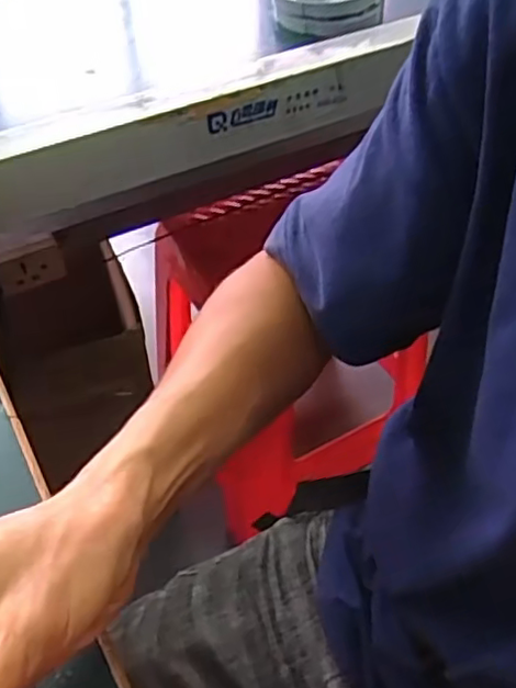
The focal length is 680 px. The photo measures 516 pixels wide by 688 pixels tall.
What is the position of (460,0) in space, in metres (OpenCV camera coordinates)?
(0.080, -0.136, 0.276)

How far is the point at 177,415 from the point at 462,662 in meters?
0.20

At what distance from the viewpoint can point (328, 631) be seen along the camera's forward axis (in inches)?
18.63

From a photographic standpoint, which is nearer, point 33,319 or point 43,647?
point 43,647

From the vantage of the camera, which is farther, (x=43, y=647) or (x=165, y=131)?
(x=165, y=131)

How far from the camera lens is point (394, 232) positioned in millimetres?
331

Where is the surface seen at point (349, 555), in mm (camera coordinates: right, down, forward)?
(66, 152, 483)

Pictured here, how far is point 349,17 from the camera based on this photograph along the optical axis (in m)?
0.66

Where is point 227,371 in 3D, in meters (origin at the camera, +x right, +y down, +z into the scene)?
(-0.015, 0.014, 0.349)

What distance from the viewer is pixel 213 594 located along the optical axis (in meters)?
0.52

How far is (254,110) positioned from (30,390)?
435mm

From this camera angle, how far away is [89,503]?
0.26 meters

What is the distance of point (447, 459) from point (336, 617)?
13.7cm

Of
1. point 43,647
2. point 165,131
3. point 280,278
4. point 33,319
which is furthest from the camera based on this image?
point 33,319

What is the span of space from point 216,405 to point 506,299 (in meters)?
0.14

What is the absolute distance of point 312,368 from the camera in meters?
0.40

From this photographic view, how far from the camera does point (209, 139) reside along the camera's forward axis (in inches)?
23.71

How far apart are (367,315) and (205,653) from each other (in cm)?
29.1

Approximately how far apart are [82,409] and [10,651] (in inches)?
26.96

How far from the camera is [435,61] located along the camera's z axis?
0.29 metres

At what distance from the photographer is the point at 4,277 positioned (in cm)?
79.5

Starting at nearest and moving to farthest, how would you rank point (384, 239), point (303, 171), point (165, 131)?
point (384, 239) < point (165, 131) < point (303, 171)
